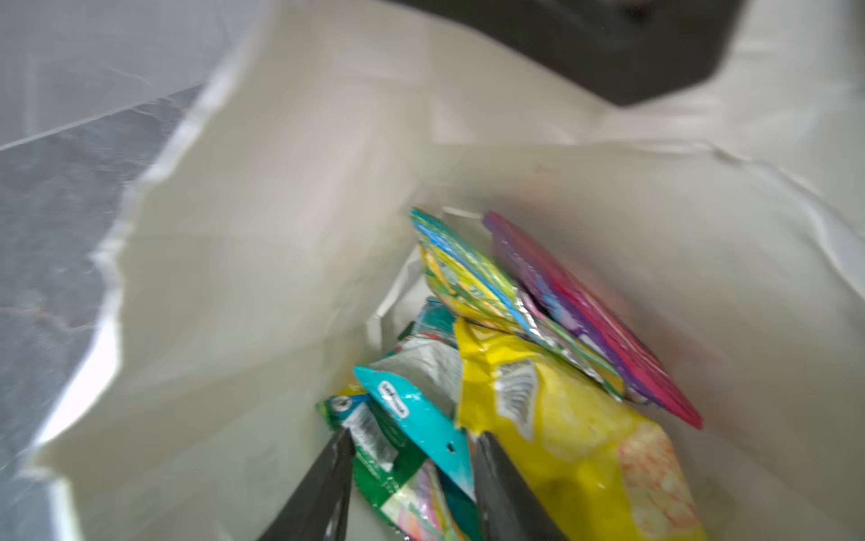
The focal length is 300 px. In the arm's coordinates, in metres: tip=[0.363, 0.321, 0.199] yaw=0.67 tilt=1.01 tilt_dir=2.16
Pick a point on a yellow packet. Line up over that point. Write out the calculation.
Yellow packet: at (593, 457)
Where the gripper would land: (399, 452)
Gap right in the picture ≈ 0.068 m
Gap up in the picture ≈ -0.003 m
Picture right, in the arm's axes = (cos(yaw), sin(yaw)) = (cos(0.67), sin(0.67)) = (0.784, 0.621)
Picture up, in the arm's axes = (-sin(yaw), cos(yaw)) = (-0.621, 0.784)
Move = gap right * picture right + gap up * picture up = 0.068 * (0.784, 0.621) + (-0.003) * (-0.621, 0.784) = (0.055, 0.040) m
Target = tip + move = (0.363, 0.321) + (0.055, 0.040) = (0.418, 0.361) m
Distance to move = sqrt(0.055^2 + 0.040^2) = 0.068 m
Lined up already (within 0.02 m)? 0.068 >= 0.02, so no
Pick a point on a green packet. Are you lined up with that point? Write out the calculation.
Green packet: at (398, 481)
Where the gripper would land: (399, 452)
Gap right in the picture ≈ 0.000 m
Gap up in the picture ≈ -0.013 m
Picture right, in the arm's axes = (cos(yaw), sin(yaw)) = (cos(0.67), sin(0.67)) = (0.784, 0.621)
Picture up, in the arm's axes = (-sin(yaw), cos(yaw)) = (-0.621, 0.784)
Move = gap right * picture right + gap up * picture up = 0.000 * (0.784, 0.621) + (-0.013) * (-0.621, 0.784) = (0.008, -0.010) m
Target = tip + move = (0.363, 0.321) + (0.008, -0.010) = (0.371, 0.311) m
Distance to move = sqrt(0.008^2 + (-0.010)^2) = 0.013 m
Lined up (within 0.02 m)? 0.013 < 0.02, so yes
